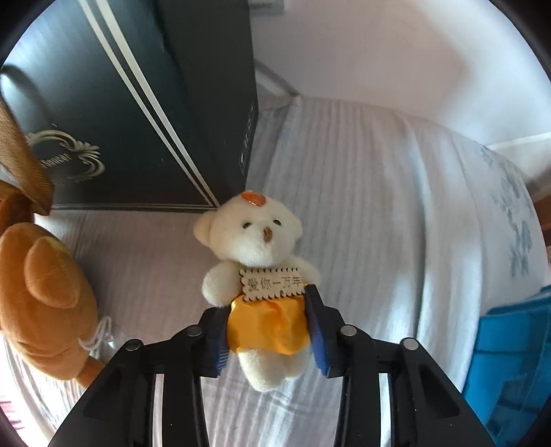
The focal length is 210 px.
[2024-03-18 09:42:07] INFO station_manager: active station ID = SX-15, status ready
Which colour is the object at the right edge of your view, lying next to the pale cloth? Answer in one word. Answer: Blue
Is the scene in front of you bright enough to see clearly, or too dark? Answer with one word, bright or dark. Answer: Bright
In the actual world, the dark gift box at pixel x=138, y=103 is how far from the small white teddy bear at pixel x=255, y=241? [mm] A rough figure will do. Answer: 83mm
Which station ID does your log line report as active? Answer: The active station ID is SX-15.
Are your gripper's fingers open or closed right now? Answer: Open, around the toy
